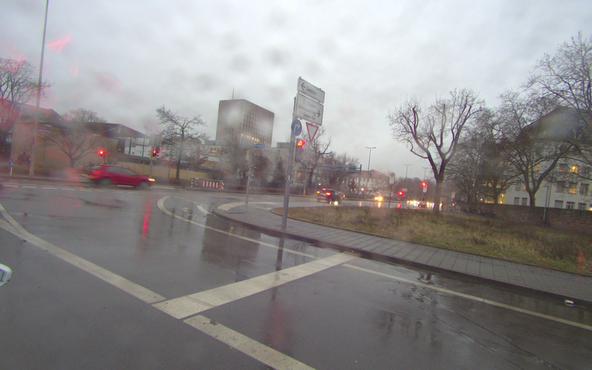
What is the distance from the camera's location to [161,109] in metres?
49.6

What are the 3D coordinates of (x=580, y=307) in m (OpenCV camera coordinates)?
(5.66, 2.20, 6.08)

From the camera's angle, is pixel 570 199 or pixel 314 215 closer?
pixel 314 215

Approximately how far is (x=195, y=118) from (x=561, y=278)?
180ft

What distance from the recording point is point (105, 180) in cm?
2067

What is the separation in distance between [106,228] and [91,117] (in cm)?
4031

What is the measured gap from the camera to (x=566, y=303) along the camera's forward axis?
6.21 meters

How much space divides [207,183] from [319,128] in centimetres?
2130

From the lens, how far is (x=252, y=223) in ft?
37.8

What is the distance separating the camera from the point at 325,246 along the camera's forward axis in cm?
918

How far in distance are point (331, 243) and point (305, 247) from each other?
0.97m

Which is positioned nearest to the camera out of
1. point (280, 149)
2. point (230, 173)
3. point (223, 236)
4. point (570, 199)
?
point (223, 236)

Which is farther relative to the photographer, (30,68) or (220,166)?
(220,166)

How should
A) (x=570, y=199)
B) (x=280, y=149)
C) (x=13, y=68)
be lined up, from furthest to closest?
(x=570, y=199)
(x=13, y=68)
(x=280, y=149)

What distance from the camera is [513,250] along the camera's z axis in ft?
34.4

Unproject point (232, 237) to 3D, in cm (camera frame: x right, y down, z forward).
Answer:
(-182, 120, 857)

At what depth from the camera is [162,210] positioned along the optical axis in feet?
41.0

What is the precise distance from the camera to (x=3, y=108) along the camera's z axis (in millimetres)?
9954

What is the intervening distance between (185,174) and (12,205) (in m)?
59.1

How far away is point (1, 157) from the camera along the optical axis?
10012 millimetres

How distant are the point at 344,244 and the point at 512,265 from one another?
4.75 m

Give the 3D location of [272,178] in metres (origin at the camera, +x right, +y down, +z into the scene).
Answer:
(-6.59, -3.68, 79.64)

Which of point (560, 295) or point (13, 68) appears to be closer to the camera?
point (560, 295)
